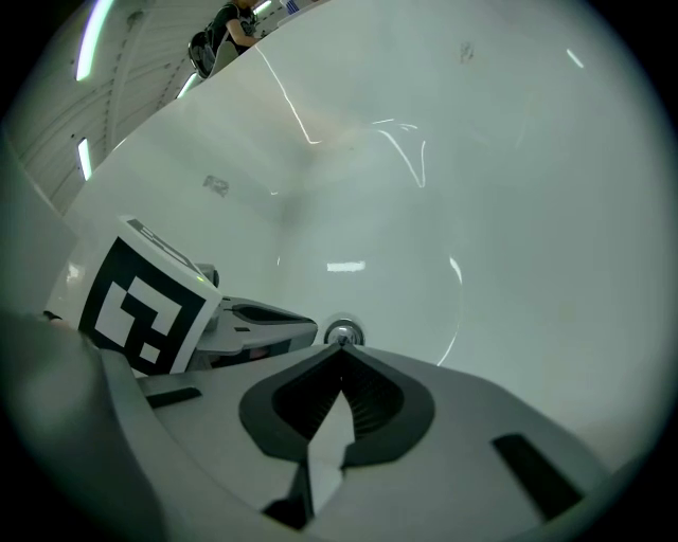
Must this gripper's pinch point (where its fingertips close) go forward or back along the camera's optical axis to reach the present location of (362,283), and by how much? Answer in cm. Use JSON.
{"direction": "forward", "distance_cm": 14.6}

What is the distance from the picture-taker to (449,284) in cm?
18.8

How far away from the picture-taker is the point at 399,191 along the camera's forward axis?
287mm

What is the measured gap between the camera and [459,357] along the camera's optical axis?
5.81 inches

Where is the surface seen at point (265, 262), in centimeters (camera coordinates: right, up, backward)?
(-17.3, 1.5, -35.1)

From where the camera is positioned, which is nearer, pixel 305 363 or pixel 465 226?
pixel 305 363

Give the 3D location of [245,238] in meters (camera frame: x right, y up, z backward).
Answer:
(-0.214, 0.068, -0.327)

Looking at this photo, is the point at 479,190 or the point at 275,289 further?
the point at 275,289

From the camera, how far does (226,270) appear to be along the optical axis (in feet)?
0.920

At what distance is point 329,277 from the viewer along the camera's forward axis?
0.936 feet

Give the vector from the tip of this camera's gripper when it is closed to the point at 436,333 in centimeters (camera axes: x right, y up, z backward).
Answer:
(12.9, -2.9, -6.9)

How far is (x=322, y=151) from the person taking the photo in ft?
1.652

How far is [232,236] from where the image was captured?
0.305 m

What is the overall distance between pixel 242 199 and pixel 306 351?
39.7 cm

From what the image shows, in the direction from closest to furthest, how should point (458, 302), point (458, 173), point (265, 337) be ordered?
1. point (265, 337)
2. point (458, 302)
3. point (458, 173)

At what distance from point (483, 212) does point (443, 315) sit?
17.1 cm

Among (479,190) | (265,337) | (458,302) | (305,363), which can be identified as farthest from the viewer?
(479,190)

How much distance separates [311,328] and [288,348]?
35mm

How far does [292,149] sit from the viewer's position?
0.498 m

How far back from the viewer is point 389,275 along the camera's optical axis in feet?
0.776

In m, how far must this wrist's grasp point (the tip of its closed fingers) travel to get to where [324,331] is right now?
0.152

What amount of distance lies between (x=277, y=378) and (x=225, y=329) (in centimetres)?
6.4

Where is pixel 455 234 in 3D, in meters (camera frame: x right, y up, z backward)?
(0.170, 0.050, -0.204)

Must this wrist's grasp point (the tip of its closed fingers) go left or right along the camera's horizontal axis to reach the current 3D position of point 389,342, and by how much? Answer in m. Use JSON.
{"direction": "right", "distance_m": 0.074}

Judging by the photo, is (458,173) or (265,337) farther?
(458,173)

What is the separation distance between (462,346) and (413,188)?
27.5 cm

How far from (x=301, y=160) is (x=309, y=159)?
0.032 metres
